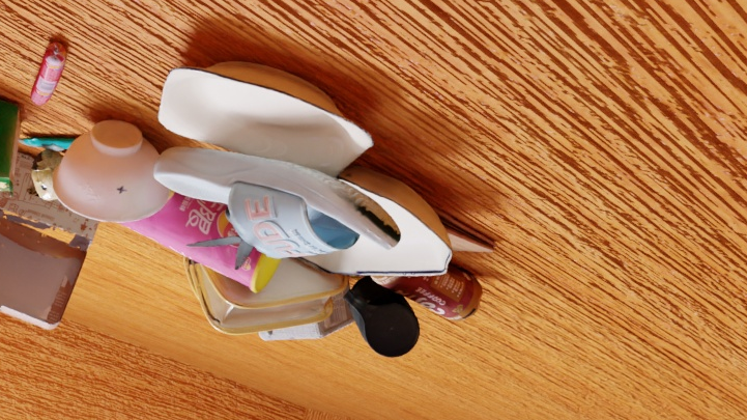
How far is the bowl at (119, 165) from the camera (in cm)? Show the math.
Edge pixels: (54, 191), (172, 192)
Real span parallel to the image plane ≈ 11.6 cm
Span in pixels = √((172 − 54)² + (192 − 191)²) = 118 px
Focal length ≈ 950 px
Depth = focal length × real span / span in pixels = 950 × 11.6 / 118 = 93.4 cm
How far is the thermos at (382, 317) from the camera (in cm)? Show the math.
Edge pixels: (363, 277), (404, 354)
Real span parallel to the image plane ≈ 10.3 cm
Span in pixels = √((404 − 363)² + (354 − 277)²) = 87 px
Depth = focal length × real span / span in pixels = 950 × 10.3 / 87 = 112.5 cm
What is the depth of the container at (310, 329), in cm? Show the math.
Edge pixels: (259, 337), (347, 279)
Real span parallel to the image plane ≈ 14.1 cm
Span in pixels = √((347 − 259)² + (337 − 279)²) = 105 px
Depth = focal length × real span / span in pixels = 950 × 14.1 / 105 = 127.6 cm
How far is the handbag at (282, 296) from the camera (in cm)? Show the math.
Edge pixels: (191, 286), (348, 286)
Real span parallel to the image plane ≈ 17.8 cm
Span in pixels = 348 − 191 = 157 px
Depth = focal length × real span / span in pixels = 950 × 17.8 / 157 = 107.7 cm
